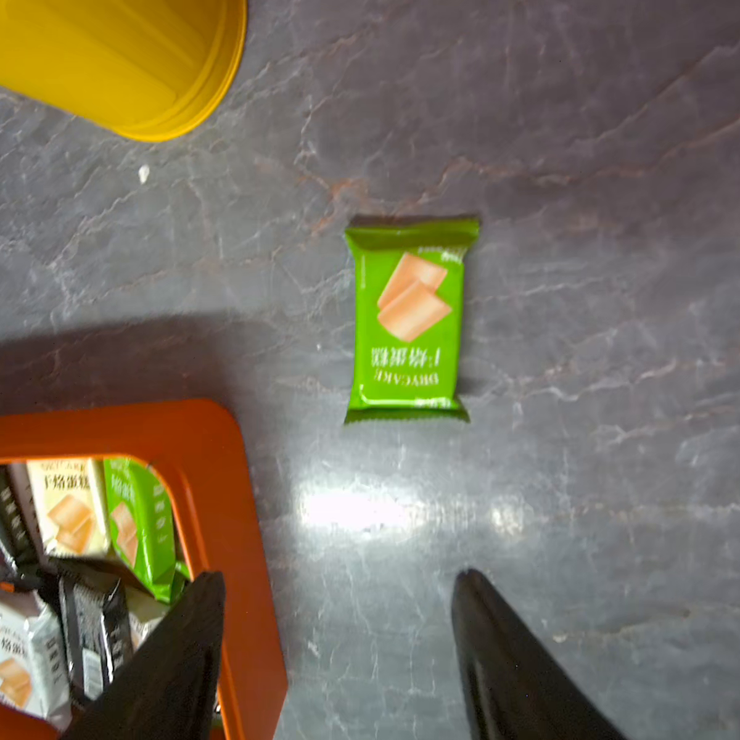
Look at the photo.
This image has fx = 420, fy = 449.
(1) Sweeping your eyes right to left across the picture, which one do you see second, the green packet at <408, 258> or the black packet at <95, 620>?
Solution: The black packet.
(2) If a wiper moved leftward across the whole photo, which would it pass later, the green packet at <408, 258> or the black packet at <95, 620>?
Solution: The black packet.
